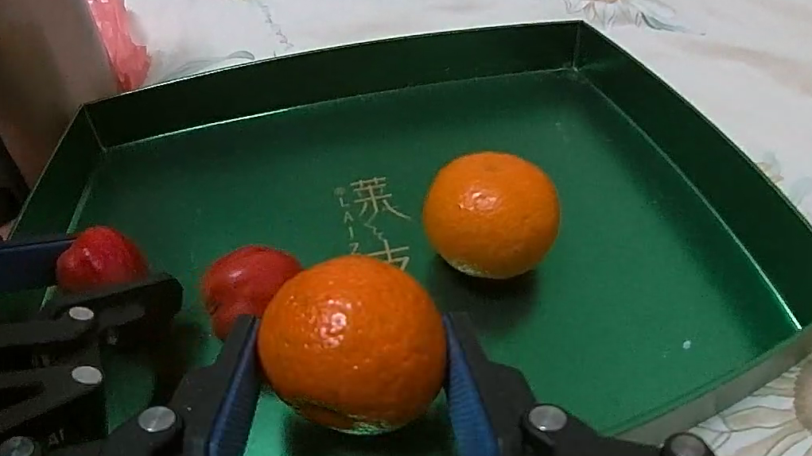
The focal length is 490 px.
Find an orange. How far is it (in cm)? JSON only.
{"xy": [348, 334], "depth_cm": 9.4}
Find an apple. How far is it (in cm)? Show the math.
Position in the image: (246, 276)
Edge pixels: (205, 308), (290, 255)
Span in the image = sqrt((290 - 205)^2 + (308 - 255)^2) = 100 px
True span: about 3.1 cm
Depth = focal length * true span / span in the image = 490 * 3.1 / 100 = 15.2 cm
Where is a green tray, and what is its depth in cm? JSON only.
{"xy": [684, 284], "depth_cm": 14.9}
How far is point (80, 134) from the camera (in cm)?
23.7
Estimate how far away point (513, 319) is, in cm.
15.0
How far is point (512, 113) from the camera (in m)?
0.241
